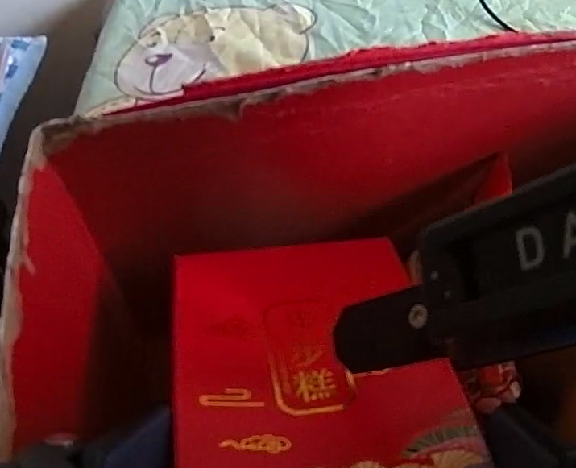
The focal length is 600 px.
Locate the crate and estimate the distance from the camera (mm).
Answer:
[59,246], 181 mm

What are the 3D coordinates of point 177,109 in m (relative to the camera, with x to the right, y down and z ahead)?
(-0.034, -0.039, 0.181)

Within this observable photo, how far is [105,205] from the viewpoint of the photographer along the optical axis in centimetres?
20.9

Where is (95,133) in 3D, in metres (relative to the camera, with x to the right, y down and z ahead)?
(-0.061, -0.032, 0.182)

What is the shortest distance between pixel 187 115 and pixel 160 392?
134 mm

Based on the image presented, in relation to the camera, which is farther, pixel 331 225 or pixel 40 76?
pixel 40 76

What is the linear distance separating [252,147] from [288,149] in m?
0.01

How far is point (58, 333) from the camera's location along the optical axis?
0.544 ft

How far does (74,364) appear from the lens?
0.17 m

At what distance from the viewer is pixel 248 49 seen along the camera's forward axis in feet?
1.41

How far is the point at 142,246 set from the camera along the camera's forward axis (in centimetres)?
23.1

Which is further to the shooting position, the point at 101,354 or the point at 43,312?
the point at 101,354

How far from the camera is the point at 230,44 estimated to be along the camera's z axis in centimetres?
43.8

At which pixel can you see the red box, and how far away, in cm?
(325,399), 14.1 cm

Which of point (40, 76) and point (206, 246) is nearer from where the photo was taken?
point (206, 246)

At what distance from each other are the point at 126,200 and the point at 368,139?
8.9 cm

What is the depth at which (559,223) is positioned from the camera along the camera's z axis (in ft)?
0.25

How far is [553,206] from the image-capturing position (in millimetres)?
77

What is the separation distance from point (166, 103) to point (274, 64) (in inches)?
9.60
